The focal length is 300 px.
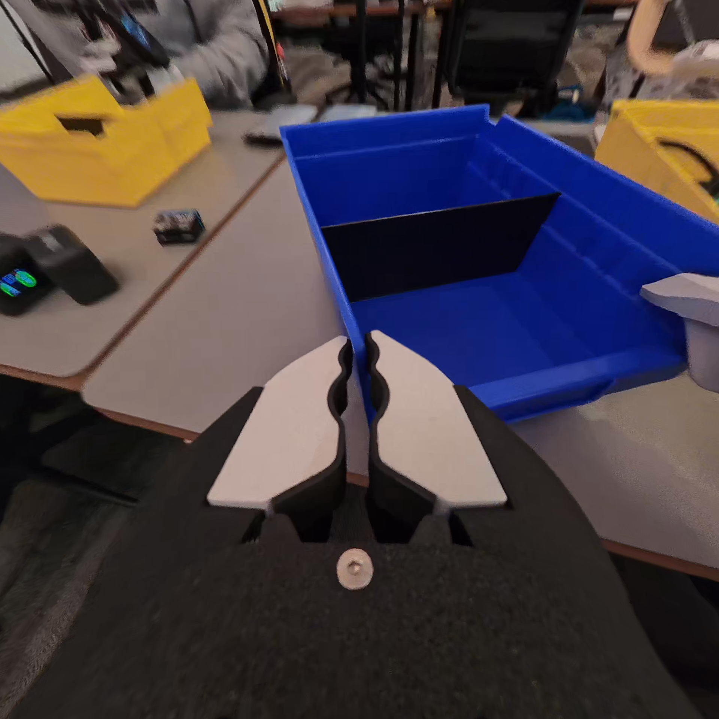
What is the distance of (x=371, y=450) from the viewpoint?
0.074m

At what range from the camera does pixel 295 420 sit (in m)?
0.082

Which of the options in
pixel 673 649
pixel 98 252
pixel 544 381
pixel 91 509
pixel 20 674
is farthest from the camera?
pixel 91 509

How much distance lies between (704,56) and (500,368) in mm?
500

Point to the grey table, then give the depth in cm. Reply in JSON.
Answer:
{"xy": [218, 342], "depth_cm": 30.2}

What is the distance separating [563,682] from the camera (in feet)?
0.126

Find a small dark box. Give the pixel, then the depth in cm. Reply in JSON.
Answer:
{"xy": [179, 226], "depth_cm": 40.7}

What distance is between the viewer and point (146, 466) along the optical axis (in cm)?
91.5

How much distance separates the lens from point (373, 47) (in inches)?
82.94

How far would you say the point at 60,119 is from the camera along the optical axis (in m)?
0.523

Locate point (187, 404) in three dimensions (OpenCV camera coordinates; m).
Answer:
(-0.149, 0.039, 0.261)

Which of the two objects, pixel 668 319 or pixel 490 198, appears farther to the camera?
pixel 490 198

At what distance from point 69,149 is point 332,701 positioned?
64.3 cm

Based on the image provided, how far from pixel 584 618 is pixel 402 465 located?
0.123 ft

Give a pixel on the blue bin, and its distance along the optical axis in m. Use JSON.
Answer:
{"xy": [506, 342], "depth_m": 0.246}

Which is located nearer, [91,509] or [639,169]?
[639,169]

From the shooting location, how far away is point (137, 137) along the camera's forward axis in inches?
18.26

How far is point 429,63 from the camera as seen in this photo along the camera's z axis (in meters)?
2.455

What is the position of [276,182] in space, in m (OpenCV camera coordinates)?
(-0.135, -0.289, 0.494)

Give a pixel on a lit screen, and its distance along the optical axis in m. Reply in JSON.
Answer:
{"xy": [23, 282], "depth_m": 0.344}

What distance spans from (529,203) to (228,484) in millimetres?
280
